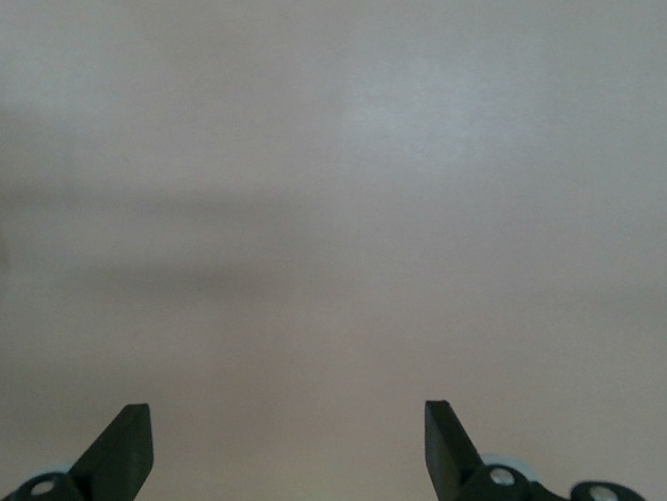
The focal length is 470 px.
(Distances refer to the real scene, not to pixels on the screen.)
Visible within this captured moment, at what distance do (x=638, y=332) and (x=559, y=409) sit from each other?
14.0cm

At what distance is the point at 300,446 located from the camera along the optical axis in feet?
2.043

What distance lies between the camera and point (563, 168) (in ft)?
1.810

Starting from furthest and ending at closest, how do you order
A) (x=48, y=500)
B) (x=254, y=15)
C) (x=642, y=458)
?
(x=642, y=458)
(x=254, y=15)
(x=48, y=500)

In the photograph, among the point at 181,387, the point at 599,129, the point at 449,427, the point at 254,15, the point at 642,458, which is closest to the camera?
the point at 449,427

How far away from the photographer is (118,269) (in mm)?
564

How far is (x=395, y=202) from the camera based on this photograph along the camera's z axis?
55.5 centimetres

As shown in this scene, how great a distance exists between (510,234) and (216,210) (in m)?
0.356

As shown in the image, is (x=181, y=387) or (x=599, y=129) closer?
(x=599, y=129)

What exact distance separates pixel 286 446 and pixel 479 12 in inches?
22.93

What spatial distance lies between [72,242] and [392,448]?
48.9cm

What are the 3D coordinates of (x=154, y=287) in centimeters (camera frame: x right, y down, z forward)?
(-22.2, 4.6, 57.0)

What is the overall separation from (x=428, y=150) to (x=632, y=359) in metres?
0.382

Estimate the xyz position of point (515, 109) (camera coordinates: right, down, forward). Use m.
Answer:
(0.210, -0.162, 0.535)

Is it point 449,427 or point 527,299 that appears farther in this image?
point 527,299

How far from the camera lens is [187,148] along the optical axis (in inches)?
21.05

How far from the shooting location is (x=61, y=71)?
1.679ft

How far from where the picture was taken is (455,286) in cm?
58.0

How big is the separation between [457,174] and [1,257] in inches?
22.21

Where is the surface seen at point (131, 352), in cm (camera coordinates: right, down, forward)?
(-25.9, 13.0, 58.8)

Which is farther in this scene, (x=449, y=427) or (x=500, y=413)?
(x=500, y=413)

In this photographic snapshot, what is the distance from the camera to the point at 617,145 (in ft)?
1.796

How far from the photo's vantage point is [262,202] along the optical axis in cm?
55.1
